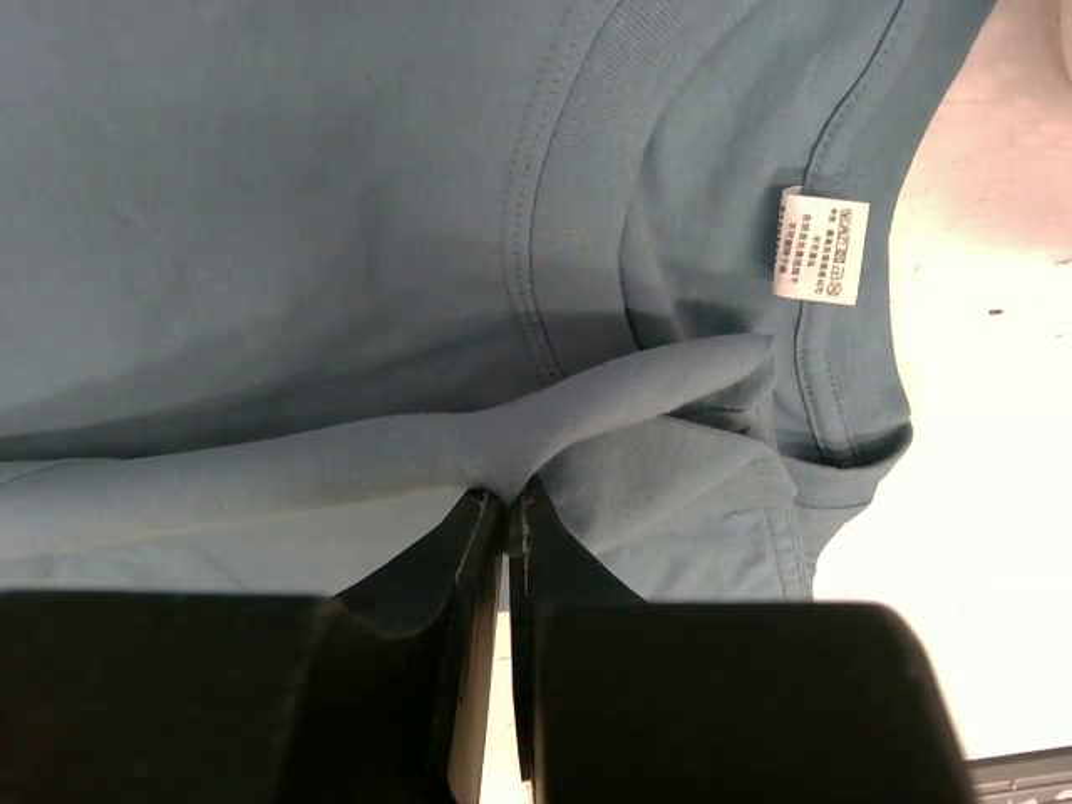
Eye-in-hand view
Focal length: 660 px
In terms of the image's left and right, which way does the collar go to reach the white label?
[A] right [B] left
[A] right

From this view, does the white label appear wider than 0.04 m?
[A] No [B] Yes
[A] No

